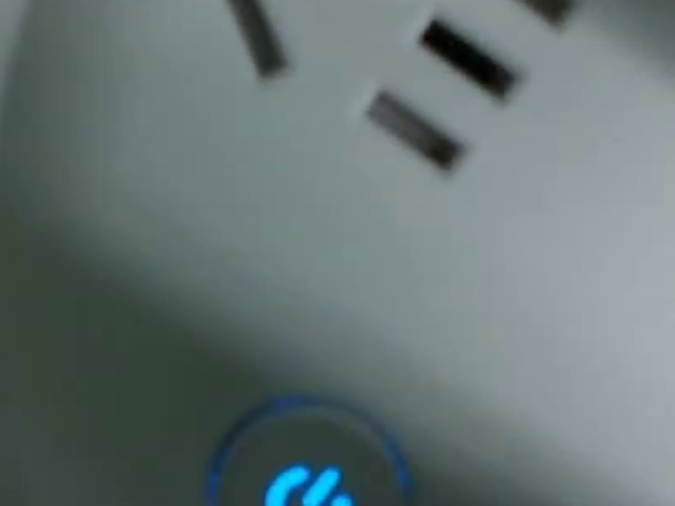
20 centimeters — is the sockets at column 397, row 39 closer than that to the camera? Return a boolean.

True

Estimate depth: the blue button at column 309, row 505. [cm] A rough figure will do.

12 centimeters

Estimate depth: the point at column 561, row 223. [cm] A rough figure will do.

12 centimeters

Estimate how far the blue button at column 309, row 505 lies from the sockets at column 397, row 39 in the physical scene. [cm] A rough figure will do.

4 centimeters

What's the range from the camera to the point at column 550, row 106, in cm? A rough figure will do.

11 centimeters

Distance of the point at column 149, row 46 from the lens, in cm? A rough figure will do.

11 centimeters

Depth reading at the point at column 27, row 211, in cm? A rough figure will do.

12 centimeters

